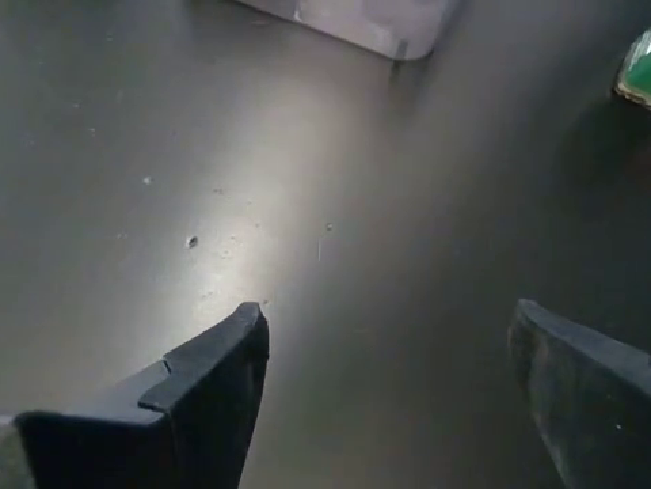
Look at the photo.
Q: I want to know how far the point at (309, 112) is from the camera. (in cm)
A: About 27.1 cm.
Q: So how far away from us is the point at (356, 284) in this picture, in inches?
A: About 9.9 in.
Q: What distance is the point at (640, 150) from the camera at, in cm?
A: About 27.5 cm.
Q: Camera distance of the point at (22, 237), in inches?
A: About 9.8 in.
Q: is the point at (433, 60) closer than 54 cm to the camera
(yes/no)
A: Yes.
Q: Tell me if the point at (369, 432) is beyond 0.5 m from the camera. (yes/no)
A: No.
